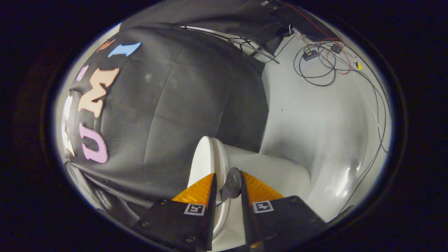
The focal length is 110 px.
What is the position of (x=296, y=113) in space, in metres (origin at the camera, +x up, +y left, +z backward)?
(0.104, -0.368, -0.523)

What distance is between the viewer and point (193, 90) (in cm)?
59.6

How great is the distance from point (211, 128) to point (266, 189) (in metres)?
0.59

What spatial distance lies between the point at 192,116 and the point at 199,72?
30.6 cm

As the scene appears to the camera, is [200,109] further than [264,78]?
No

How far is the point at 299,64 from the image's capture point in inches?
19.08

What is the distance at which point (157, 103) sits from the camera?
54.2 centimetres

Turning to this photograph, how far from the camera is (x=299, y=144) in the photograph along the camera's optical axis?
0.45 m

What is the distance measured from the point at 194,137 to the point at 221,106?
10.34 inches

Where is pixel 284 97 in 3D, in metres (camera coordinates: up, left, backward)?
(0.232, -0.365, -0.623)

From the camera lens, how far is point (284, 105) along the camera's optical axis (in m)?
0.62

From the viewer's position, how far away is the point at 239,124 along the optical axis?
0.72m

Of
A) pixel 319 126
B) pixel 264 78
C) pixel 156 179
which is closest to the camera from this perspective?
pixel 319 126

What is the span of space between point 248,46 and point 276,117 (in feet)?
2.53

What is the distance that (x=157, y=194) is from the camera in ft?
1.92

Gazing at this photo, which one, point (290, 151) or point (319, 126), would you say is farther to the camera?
point (290, 151)

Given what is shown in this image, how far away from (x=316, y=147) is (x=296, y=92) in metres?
0.37

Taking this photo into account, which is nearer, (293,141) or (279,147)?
(293,141)

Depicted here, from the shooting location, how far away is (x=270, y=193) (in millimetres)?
85

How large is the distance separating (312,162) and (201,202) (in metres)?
0.46

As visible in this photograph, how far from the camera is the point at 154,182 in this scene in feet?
1.91

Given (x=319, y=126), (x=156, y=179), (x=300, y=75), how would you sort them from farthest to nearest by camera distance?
(x=156, y=179), (x=300, y=75), (x=319, y=126)

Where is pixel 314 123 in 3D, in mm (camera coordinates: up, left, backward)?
(36, -382, -392)
